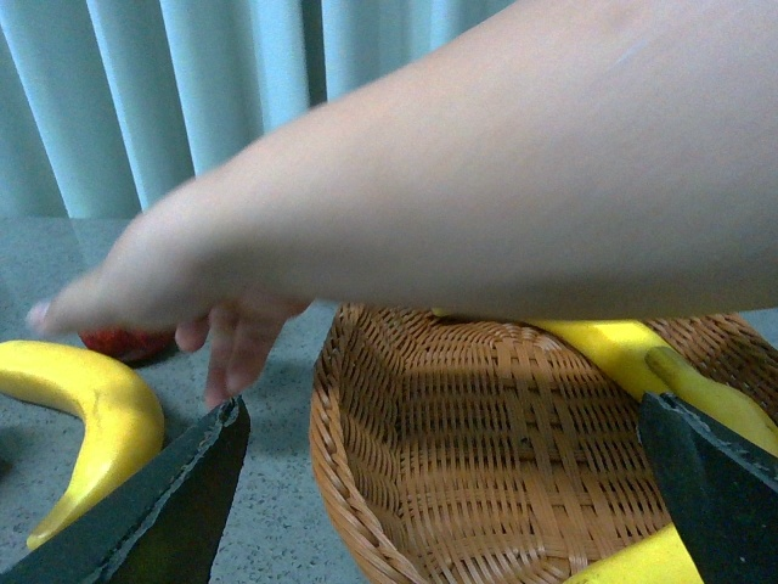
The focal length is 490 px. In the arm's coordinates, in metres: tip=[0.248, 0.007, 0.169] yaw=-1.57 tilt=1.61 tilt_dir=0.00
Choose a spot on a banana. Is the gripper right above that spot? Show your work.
Banana: at (97, 414)
Spot straight below the gripper: below the picture
Offset right in the picture ≈ -0.176 m
Offset up in the picture ≈ 0.131 m
Picture right, in the arm's axes = (cos(yaw), sin(yaw)) = (cos(-1.57), sin(-1.57)) = (0.001, -1.000)
Picture up, in the arm's axes = (-sin(yaw), cos(yaw)) = (1.000, 0.001)
Move = offset right · picture right + offset up · picture up = -0.176 · (0.001, -1.000) + 0.131 · (1.000, 0.001) = (0.131, 0.176) m
Goal = tip + move = (0.248, 0.007) + (0.131, 0.176) = (0.379, 0.183) m
Distance to move = √(0.131² + 0.176²) = 0.219 m
Lined up (within 0.02 m)? 0.219 ≥ 0.02, so no
